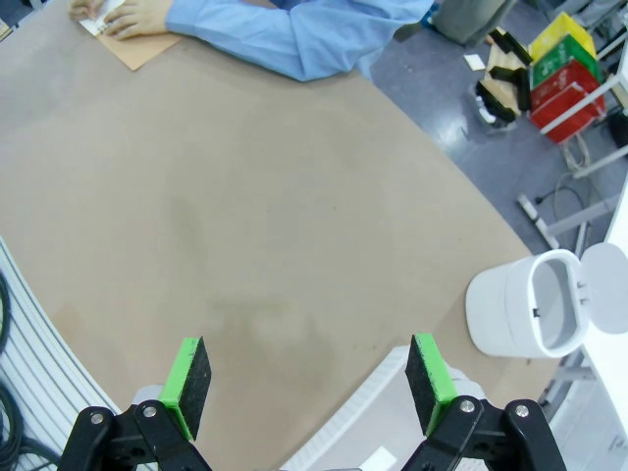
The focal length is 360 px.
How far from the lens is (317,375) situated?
16.80 inches

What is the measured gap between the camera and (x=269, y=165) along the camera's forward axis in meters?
0.474

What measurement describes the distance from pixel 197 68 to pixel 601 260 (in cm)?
62.9

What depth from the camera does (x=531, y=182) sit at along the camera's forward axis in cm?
172.4

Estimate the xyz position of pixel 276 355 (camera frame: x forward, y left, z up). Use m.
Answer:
(0.422, 0.046, -0.137)

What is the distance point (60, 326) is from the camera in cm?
37.2

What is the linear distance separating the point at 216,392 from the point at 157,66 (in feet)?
1.586

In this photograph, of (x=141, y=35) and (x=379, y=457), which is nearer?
(x=379, y=457)

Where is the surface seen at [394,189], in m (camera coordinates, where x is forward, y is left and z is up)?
(0.504, -0.117, 0.079)

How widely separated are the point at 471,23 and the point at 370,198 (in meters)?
1.846

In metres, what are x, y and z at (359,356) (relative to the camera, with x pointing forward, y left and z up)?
(0.442, -0.059, -0.145)

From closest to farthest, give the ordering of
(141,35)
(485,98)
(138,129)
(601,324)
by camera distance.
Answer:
(601,324)
(138,129)
(141,35)
(485,98)

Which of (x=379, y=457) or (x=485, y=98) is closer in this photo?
(x=379, y=457)

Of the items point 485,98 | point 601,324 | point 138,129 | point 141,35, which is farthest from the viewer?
point 485,98

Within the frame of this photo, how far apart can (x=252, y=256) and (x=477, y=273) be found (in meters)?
0.332

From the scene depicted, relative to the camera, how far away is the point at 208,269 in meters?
0.429

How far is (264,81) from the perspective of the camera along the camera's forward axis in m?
0.503

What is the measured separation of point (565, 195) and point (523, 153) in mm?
396

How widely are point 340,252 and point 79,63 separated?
532mm

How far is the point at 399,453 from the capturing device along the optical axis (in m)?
0.419

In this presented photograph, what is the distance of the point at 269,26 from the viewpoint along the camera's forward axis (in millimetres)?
455

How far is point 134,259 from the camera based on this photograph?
0.412 m

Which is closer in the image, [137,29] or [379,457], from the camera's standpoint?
[379,457]
